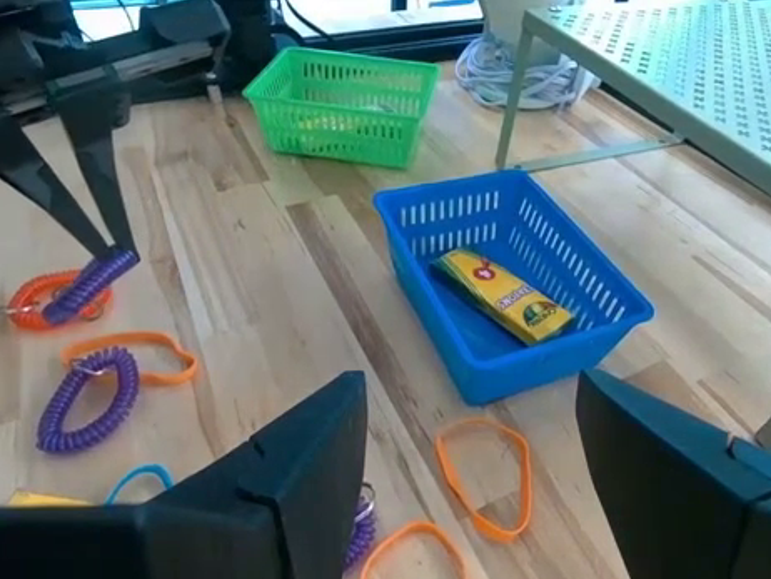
**Seen from the camera, does the blue basket near column 489, row 212 have to move closer or farther to get over to the purple coil near column 59, row 441?**
closer

**Hey, if someone wanted to slide the purple coil near column 59, row 441 so it lines up with the gripper, would they push it right or left in the photo?**
right

**To land on the blue basket near column 489, row 212, should the purple coil near column 59, row 441 move up or down on screen?**
up

**Which way across the photo must the blue basket near column 489, row 212 be dragged so that it reaches the purple coil near column 59, row 441? Answer right or left.**
left

